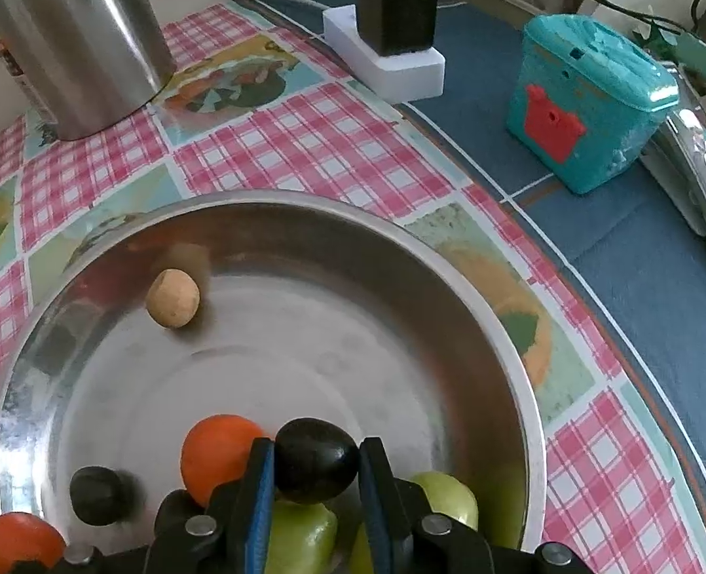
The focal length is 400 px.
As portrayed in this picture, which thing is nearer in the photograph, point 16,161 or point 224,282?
point 224,282

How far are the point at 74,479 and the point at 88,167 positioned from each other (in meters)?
0.22

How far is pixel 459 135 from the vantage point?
9.16 inches

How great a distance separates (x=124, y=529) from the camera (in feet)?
0.43

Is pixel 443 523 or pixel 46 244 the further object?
pixel 46 244

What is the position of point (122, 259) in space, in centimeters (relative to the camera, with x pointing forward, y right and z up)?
(16.5, -10.6, 1.6)

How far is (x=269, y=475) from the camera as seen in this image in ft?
0.32

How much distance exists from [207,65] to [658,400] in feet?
1.27

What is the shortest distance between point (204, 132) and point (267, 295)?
137 mm

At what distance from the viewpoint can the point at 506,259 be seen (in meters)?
0.19

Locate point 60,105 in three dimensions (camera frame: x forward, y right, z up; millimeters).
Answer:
(229, -218, 153)

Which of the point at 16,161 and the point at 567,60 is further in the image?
the point at 16,161

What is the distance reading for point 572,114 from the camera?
7.01 inches

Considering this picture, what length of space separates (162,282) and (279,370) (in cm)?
6.5

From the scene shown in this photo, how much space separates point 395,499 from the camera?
0.08m

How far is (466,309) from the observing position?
0.465ft

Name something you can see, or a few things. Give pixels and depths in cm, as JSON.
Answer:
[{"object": "black charger", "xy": [394, 8], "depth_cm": 19.7}, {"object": "teal box", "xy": [587, 100], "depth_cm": 16.3}, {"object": "dark plum", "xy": [315, 470], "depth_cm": 10.6}, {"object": "green fruits", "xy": [302, 552], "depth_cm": 10.4}, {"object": "orange", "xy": [217, 454], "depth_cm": 11.9}]

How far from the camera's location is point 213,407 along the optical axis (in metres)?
0.16
